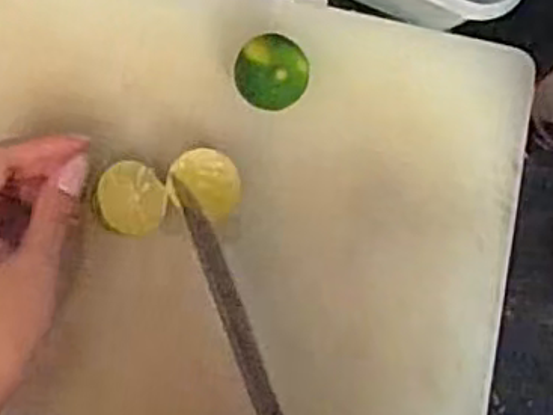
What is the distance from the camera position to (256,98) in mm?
469

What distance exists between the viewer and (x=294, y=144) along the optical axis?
1.642ft

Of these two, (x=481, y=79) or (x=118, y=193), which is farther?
(x=481, y=79)

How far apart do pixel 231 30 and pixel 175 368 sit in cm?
19.3

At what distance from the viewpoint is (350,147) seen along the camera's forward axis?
0.51m

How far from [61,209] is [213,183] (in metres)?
0.08

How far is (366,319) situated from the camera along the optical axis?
19.76 inches

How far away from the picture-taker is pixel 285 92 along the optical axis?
0.47 m

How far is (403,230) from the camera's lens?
1.674ft

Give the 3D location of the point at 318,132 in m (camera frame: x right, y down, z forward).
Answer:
(0.024, -0.043, 0.504)

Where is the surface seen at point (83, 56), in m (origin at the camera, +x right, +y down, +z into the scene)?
(-0.106, -0.082, 0.473)

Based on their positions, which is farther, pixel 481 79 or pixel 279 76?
pixel 481 79

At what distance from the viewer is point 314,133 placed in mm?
504

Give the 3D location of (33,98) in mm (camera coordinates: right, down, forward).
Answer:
(-133, -59, 470)

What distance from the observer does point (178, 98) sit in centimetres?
48.2

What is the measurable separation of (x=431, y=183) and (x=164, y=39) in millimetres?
174

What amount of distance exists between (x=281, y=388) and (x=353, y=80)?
180 millimetres

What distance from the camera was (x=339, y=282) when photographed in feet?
1.65

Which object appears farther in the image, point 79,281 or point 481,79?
point 481,79

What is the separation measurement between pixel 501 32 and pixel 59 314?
0.49 meters

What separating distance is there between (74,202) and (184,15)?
0.13m
